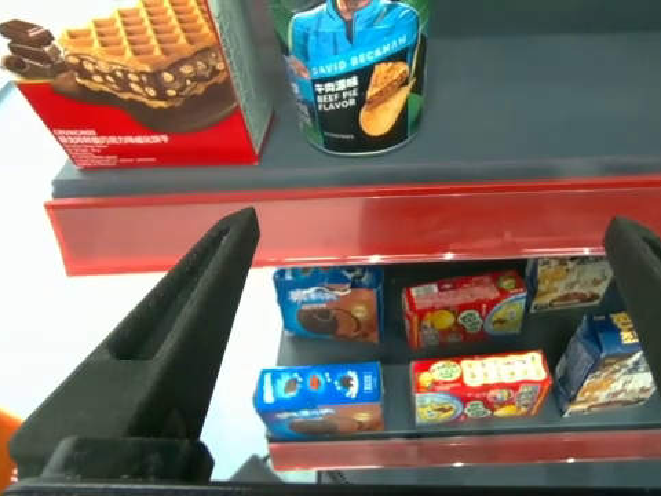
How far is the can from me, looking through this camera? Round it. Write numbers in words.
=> Eight inches.
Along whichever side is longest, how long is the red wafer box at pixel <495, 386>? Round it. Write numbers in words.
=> Six inches.
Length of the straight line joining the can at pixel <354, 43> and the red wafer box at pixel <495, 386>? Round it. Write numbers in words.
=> Sixteen inches.
